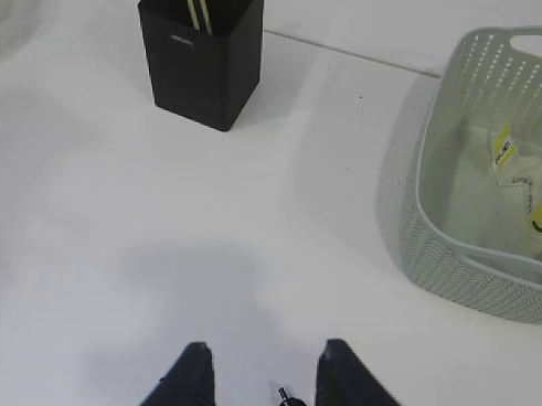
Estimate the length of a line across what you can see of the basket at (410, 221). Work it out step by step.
Real size: about 22.7 cm
Opposite edges: (508, 28), (508, 319)
Apparent size = 319 - 28 = 291 px
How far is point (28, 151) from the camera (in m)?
0.46
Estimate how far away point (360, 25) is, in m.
0.55
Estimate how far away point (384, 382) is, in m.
0.37
